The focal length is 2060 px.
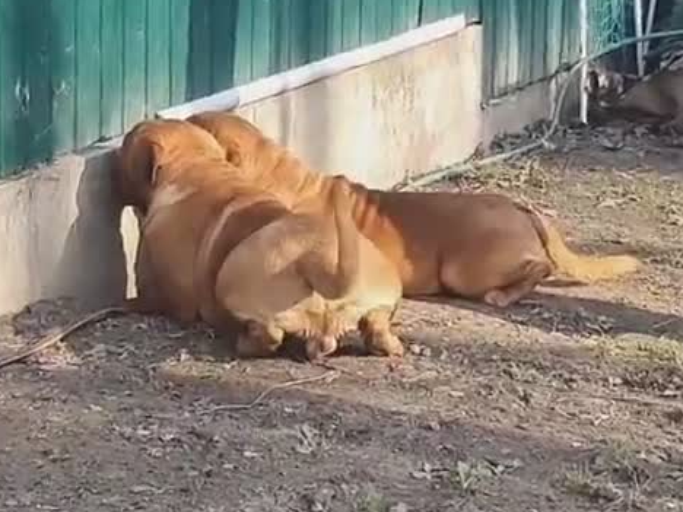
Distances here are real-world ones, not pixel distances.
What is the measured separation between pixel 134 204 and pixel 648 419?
2001mm

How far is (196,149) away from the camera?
7.03 meters

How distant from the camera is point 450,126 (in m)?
10.1

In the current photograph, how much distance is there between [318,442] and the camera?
19.0 feet

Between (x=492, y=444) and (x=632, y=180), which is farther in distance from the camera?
(x=632, y=180)

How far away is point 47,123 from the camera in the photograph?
22.8ft

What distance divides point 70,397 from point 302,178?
153 cm

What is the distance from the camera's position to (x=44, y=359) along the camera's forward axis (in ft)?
21.2

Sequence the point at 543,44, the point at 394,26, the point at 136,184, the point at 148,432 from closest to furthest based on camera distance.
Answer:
the point at 148,432
the point at 136,184
the point at 394,26
the point at 543,44

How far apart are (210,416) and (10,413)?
1.88 ft

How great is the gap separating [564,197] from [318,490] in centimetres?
444

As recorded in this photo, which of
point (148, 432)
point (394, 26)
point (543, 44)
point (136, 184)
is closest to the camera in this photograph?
point (148, 432)

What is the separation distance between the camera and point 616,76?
39.4 ft

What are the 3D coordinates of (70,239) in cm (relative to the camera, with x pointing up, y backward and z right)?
(5, -702, -92)

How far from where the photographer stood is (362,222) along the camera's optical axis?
7.23 meters

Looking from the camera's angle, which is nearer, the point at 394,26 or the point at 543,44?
the point at 394,26

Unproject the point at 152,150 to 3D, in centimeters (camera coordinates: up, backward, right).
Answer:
(35, -693, -64)

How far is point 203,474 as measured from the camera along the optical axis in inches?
216

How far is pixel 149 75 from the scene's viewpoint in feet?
24.6

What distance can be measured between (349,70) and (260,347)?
2.74 meters

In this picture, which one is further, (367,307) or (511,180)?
(511,180)

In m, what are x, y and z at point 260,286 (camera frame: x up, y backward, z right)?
(-0.10, -6.43, -0.25)

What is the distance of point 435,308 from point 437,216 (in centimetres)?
33
